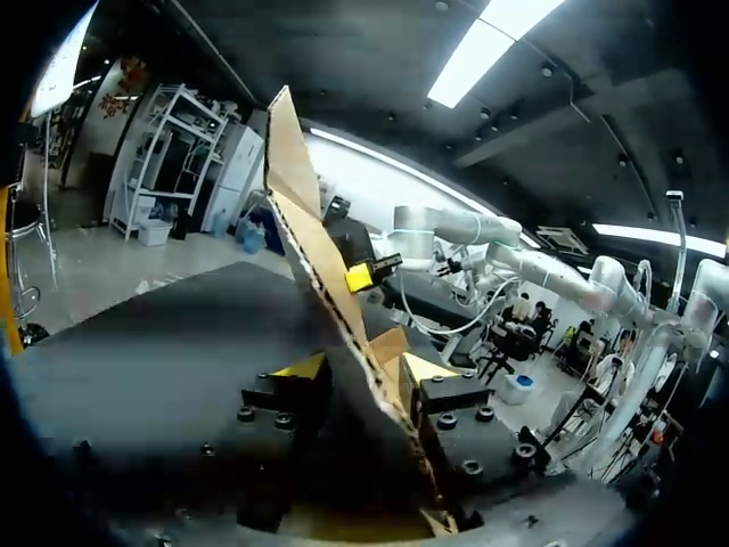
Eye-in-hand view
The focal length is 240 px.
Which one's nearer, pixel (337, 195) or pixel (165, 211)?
pixel (165, 211)
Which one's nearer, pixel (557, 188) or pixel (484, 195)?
pixel (557, 188)
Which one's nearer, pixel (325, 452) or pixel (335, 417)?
pixel (325, 452)
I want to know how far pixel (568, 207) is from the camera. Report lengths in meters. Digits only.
3.49
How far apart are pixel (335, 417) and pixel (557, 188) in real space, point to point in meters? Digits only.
4.89
